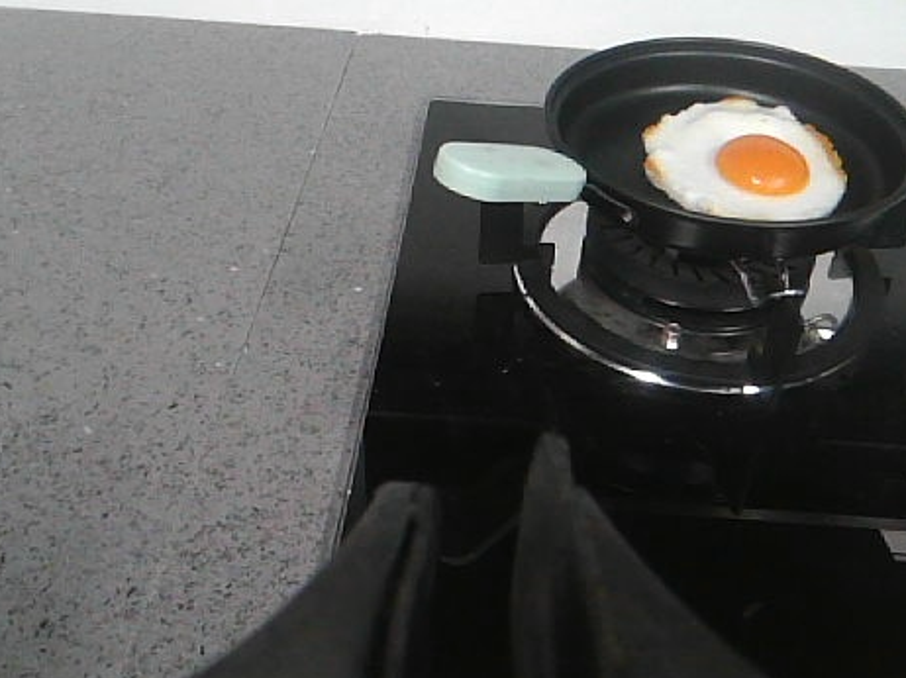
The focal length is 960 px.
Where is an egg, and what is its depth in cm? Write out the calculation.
Pixel: (734, 157)
Endpoints: (646, 159), (840, 159)
Apparent size = 840 - 646 = 194 px
Actual size ≈ 8.7 cm
Depth = focal length · actual size / apparent size = 960 · 8.7 / 194 = 43.1 cm
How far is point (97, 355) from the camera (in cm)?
42.4
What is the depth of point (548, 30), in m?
0.685
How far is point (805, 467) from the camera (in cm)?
38.5
